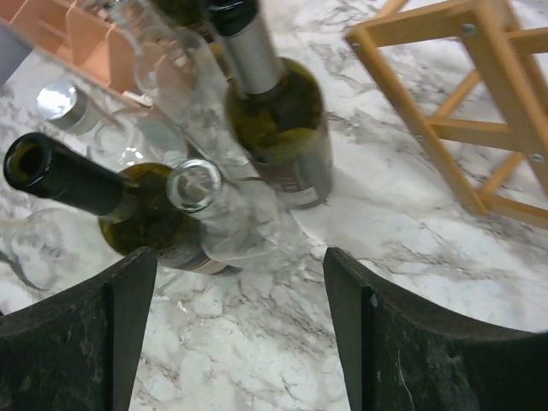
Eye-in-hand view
depth at the bottles at (146, 210) - 235 mm.
depth at point (128, 225) - 233 mm.
depth at the rack at (523, 111) - 228 mm.
